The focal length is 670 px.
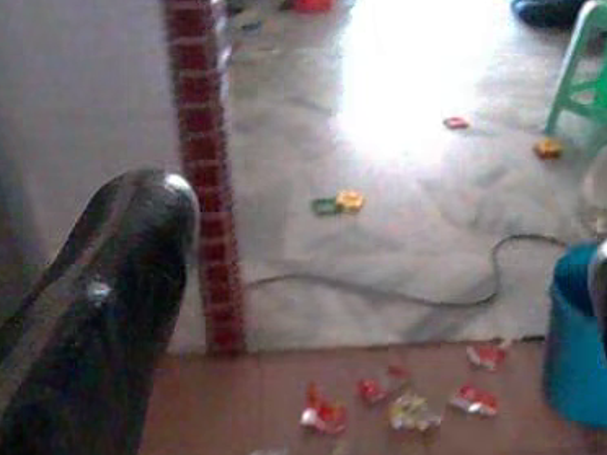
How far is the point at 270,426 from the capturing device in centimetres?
110.0

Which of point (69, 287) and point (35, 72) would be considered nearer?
point (69, 287)

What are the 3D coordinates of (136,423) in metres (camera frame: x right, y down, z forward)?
(-0.020, 0.024, 0.081)

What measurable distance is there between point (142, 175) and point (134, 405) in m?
0.035

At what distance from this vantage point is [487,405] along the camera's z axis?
1121 millimetres

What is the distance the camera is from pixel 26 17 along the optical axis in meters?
0.926

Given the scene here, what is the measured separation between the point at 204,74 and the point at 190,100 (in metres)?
0.046

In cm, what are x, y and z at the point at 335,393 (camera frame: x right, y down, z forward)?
(5.6, 29.0, 115.4)

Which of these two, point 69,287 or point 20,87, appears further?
point 20,87

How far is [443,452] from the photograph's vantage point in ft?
3.426

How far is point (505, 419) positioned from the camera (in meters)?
1.095

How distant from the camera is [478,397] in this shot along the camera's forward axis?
3.730 ft

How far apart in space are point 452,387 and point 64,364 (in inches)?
45.75

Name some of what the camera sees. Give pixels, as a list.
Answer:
- blue bucket [580, 351]

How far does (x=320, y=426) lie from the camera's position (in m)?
1.096

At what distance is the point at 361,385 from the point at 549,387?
0.323 meters

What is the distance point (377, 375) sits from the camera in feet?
3.888

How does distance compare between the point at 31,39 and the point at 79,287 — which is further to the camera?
the point at 31,39
